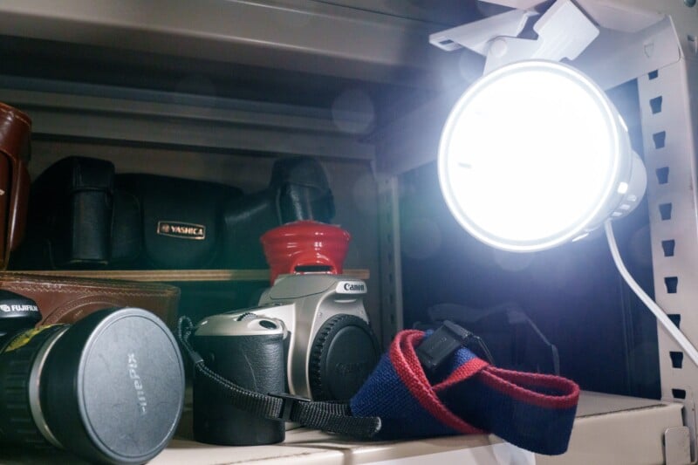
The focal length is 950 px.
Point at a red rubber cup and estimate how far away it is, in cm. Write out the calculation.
Pixel: (305, 248)
Opposite edges: (264, 250), (348, 245)
Span in the image = sqrt((348 - 264)**2 + (250 - 245)**2) = 84 px
Actual span ~ 6.6 cm
Depth = focal length * actual span / span in the image = 950 * 6.6 / 84 = 74.6 cm
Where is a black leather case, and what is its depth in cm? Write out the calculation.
Pixel: (78, 218)
Opposite edges: (13, 267), (114, 191)
Span in the image = sqrt((114 - 13)**2 + (267 - 191)**2) = 126 px
Actual span ~ 9.8 cm
Depth = focal length * actual span / span in the image = 950 * 9.8 / 126 = 73.9 cm
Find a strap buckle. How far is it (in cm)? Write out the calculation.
Pixel: (448, 345)
Opposite edges: (416, 352), (482, 339)
Span in the image = sqrt((482 - 416)**2 + (352 - 339)**2) = 67 px
Actual span ~ 4.0 cm
Depth = focal length * actual span / span in the image = 950 * 4.0 / 67 = 56.7 cm
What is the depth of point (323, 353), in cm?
63.0
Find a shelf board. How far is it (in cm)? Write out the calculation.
Pixel: (173, 274)
Opposite edges: (5, 271), (369, 274)
Span in the image = sqrt((369 - 5)**2 + (274 - 271)**2) = 364 px
Actual span ~ 29.4 cm
Depth = focal length * actual span / span in the image = 950 * 29.4 / 364 = 76.7 cm
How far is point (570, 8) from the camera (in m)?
0.610
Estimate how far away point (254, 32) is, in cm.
65.7
